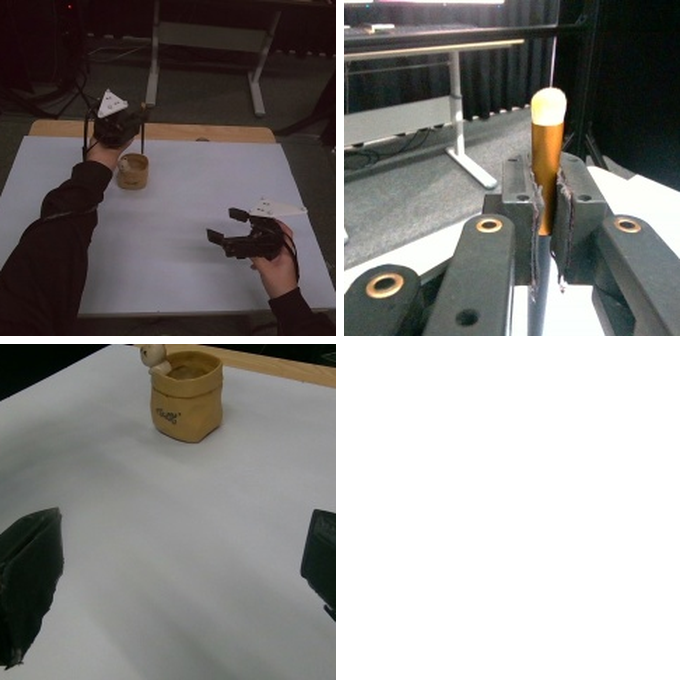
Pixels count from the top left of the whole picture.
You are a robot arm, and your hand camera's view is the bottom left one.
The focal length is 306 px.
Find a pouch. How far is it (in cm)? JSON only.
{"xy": [185, 403], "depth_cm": 31.6}
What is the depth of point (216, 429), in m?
0.362
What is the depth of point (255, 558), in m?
0.239
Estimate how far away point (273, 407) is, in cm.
37.5
